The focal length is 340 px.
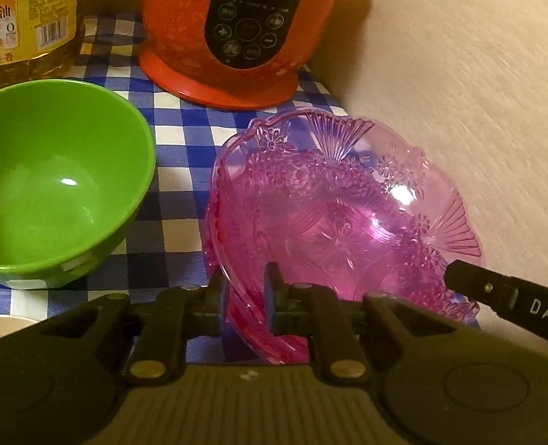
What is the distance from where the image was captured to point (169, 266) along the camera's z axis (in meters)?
0.225

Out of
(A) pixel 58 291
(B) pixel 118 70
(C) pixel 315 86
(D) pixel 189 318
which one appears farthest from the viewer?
(C) pixel 315 86

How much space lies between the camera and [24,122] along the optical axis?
18.7 centimetres

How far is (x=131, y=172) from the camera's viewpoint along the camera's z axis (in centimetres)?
18.9

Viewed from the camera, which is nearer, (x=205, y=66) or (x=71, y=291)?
(x=71, y=291)

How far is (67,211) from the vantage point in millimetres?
210

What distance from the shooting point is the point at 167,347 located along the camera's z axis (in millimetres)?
69

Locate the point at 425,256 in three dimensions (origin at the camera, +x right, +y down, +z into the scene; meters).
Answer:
(0.112, 0.027, 0.233)

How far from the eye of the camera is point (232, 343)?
0.208 metres

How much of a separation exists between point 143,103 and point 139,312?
11.21 inches

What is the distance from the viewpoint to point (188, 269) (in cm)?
23.0

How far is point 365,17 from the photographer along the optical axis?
372mm

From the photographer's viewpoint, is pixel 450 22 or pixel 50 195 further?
pixel 450 22

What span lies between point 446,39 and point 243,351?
1.119 feet

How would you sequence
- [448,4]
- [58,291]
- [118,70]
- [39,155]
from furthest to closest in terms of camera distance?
[118,70]
[448,4]
[39,155]
[58,291]

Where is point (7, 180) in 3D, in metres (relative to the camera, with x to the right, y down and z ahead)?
(-0.192, -0.026, 0.189)

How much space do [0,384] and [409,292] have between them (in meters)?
0.232

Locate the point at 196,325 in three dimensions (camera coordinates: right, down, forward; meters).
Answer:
(-0.022, 0.031, 0.095)

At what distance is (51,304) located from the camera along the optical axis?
0.178m

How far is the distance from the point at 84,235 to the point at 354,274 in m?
0.189

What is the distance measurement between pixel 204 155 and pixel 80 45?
0.216m

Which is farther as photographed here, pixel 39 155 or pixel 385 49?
pixel 385 49

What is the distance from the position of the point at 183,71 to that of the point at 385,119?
0.783ft
